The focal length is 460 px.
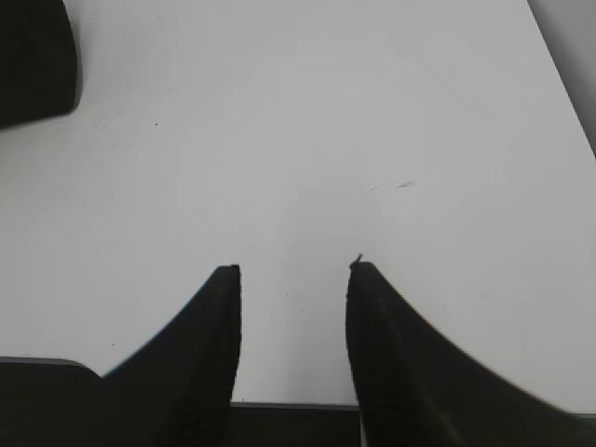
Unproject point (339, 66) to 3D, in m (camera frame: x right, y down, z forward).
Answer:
(0.043, -0.153, 0.501)

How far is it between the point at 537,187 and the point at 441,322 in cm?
16.4

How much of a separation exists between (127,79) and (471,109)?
1.181 ft

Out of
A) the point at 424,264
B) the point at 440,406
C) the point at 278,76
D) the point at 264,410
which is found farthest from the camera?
the point at 278,76

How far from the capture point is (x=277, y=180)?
0.416m

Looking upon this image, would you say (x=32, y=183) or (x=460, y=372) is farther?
(x=32, y=183)

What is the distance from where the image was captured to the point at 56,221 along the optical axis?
1.287 feet

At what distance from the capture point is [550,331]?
341 mm

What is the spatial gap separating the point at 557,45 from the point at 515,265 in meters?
0.326

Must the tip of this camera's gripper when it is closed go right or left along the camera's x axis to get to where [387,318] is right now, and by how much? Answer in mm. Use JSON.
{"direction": "right", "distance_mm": 18}

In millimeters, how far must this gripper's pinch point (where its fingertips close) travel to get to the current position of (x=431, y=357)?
50

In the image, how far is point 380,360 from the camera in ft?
0.287

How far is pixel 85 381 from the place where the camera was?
317 mm

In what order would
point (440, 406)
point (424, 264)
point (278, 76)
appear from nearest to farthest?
point (440, 406)
point (424, 264)
point (278, 76)

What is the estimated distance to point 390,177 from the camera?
41.9cm

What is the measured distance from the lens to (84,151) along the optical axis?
43.4cm

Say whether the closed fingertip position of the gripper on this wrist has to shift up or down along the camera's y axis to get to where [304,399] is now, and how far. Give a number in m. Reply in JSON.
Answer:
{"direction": "down", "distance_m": 0.107}

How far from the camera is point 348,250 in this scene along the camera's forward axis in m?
0.377

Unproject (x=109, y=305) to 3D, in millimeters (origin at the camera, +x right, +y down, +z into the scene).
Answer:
(-145, 76, 351)

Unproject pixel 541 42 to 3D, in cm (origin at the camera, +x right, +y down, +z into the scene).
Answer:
(27.4, -18.6, 52.3)

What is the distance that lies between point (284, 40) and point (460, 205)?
27.6 centimetres

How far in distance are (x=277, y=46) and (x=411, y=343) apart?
1.594 ft

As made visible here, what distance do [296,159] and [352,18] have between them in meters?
0.225

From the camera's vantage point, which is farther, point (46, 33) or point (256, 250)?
point (46, 33)

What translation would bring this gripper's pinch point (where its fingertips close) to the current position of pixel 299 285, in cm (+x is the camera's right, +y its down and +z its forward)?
(0.1, 3.7, 23.9)

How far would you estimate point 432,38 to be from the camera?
52.7cm

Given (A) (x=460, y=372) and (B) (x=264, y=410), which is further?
(B) (x=264, y=410)
